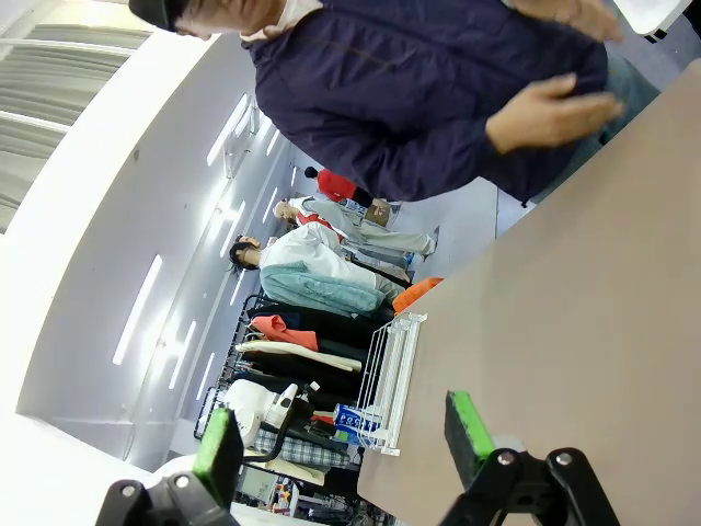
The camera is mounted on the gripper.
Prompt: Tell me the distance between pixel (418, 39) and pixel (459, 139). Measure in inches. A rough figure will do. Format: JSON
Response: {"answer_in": 7}

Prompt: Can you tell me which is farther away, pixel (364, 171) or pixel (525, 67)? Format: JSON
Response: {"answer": "pixel (364, 171)"}

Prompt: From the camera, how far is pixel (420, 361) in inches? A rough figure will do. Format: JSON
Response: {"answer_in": 39}

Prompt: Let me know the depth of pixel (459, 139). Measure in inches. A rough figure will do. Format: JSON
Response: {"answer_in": 22}

